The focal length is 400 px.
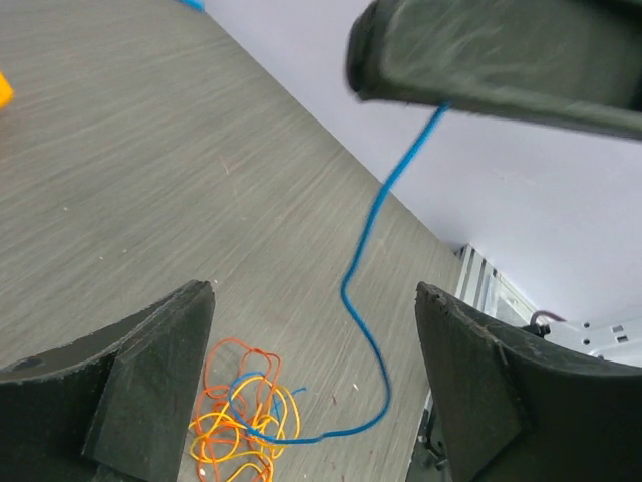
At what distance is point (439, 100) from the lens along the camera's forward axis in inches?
2.77

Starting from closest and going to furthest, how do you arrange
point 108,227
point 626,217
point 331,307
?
point 108,227 → point 331,307 → point 626,217

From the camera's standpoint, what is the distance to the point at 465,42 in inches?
2.59

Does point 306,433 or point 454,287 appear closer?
point 306,433

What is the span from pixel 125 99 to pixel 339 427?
441 millimetres

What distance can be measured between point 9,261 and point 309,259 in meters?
0.300

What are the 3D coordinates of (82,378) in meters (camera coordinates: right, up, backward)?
(-0.040, -0.022, -0.065)

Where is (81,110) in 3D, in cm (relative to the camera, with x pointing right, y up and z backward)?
(-25.8, 14.2, -41.9)

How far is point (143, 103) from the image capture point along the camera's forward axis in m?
0.474

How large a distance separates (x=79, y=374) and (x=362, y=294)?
0.468 meters

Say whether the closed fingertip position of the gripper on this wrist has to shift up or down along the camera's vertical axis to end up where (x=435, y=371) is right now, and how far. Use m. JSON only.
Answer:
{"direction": "down", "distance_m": 0.020}

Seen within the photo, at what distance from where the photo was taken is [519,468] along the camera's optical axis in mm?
75

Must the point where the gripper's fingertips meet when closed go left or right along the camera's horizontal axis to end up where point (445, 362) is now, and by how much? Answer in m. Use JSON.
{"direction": "right", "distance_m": 0.038}

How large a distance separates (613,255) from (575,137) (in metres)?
0.226

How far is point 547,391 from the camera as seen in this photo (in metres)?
0.062

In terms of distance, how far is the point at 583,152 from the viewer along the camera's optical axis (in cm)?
58.0

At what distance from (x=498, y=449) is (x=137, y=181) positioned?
422 mm

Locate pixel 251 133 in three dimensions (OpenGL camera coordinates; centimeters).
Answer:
(-10.1, 15.6, -56.0)

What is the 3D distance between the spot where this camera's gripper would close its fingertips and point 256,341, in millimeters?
271

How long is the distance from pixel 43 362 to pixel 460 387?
0.092 metres

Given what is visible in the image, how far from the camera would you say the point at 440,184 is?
0.700 metres

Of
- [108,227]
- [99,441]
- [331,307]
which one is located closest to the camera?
[99,441]

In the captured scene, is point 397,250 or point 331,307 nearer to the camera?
point 331,307

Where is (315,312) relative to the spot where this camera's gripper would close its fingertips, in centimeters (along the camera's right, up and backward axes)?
(-0.4, -6.3, -31.3)

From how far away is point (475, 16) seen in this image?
0.065 m

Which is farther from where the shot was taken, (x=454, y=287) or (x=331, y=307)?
(x=454, y=287)

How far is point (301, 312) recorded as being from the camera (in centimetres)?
45.1
